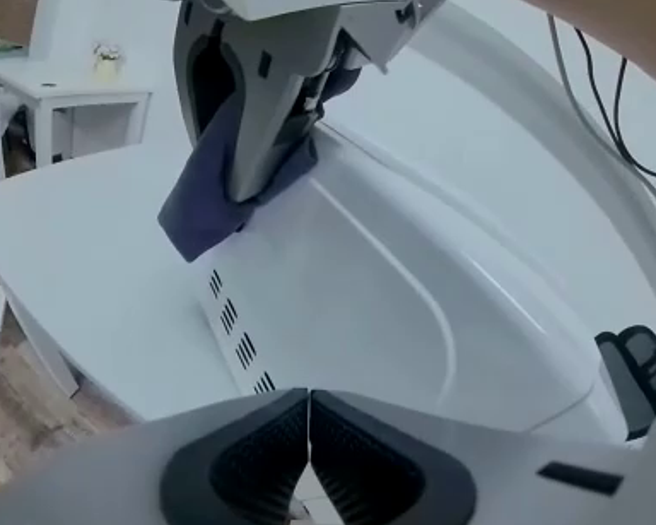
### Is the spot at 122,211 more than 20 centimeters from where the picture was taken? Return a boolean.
true

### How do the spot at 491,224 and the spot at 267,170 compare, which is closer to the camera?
the spot at 267,170

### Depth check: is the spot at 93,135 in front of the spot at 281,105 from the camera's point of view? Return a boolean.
false

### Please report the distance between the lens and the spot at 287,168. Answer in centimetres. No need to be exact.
15 centimeters

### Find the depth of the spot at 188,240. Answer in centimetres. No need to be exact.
17 centimeters

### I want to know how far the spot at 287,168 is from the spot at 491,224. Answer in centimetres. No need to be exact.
105 centimeters

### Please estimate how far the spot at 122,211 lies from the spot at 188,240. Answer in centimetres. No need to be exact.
31 centimeters

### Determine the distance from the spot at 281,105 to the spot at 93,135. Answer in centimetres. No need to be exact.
189 centimeters

